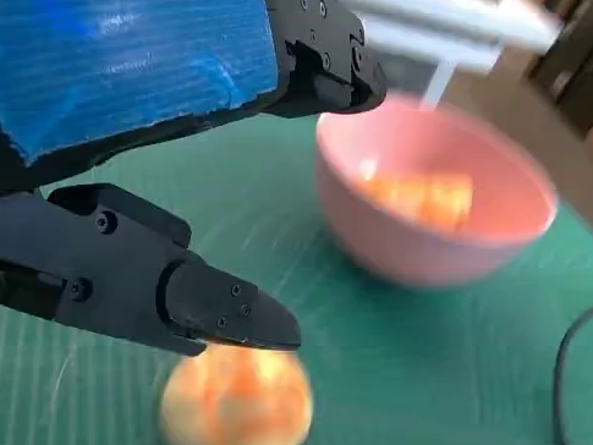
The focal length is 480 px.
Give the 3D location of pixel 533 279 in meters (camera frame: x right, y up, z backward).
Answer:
(0.222, -0.053, -0.449)

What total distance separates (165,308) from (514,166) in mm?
390

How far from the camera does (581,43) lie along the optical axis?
2.851 meters

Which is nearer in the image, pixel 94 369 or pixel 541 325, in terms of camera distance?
pixel 94 369

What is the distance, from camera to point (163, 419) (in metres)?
0.235

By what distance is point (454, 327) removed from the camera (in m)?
0.373

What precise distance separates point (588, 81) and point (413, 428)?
3.107 metres

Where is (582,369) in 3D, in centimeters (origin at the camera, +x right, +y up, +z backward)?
(22.5, -11.6, -37.5)

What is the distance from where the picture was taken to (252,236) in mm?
388

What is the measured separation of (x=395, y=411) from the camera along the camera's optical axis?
302 millimetres

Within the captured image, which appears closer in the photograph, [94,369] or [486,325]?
[94,369]

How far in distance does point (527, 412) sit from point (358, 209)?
184 mm

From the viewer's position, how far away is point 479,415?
31.7 cm

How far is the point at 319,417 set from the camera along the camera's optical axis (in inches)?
11.22

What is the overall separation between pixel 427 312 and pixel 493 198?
0.399 feet

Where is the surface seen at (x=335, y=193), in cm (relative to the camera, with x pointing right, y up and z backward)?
(2.7, 2.0, -33.3)

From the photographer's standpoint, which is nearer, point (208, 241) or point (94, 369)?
point (94, 369)

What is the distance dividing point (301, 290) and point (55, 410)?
0.178m

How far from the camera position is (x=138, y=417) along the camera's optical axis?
0.837ft

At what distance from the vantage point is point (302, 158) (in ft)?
1.627

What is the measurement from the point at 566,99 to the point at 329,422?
3.219 m
